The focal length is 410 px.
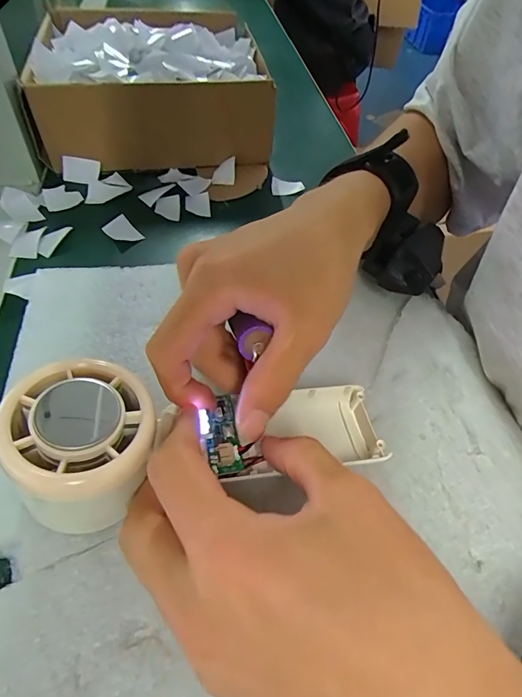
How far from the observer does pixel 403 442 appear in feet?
0.696

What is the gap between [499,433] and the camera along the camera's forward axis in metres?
0.210

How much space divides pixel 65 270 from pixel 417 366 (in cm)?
23.1

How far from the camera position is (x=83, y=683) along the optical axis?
0.489 ft

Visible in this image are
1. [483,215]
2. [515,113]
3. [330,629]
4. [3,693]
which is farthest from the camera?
[483,215]

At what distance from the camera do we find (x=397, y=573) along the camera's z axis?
0.395 ft

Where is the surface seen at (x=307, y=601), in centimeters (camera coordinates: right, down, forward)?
(1.2, 6.8, 11.2)

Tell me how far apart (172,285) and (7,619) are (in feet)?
0.613

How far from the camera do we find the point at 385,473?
8.06 inches

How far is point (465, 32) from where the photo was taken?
25.3cm

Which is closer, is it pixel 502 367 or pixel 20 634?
pixel 20 634

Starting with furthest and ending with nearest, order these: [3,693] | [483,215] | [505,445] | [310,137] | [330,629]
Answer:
1. [310,137]
2. [483,215]
3. [505,445]
4. [3,693]
5. [330,629]

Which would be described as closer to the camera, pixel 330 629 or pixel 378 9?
pixel 330 629

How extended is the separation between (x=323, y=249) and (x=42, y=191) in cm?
26.9

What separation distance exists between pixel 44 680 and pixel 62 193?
0.326 m

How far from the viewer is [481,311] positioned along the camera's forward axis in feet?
0.751

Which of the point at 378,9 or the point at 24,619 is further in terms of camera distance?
the point at 378,9

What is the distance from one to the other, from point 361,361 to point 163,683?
0.176 meters

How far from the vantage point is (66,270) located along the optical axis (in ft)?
0.901

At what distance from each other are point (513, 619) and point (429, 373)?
0.382 feet

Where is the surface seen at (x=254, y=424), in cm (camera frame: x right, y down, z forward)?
(-0.3, 3.2, 17.6)

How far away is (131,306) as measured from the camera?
0.855 ft

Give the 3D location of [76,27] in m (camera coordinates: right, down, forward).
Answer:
(-0.160, -0.278, 0.356)
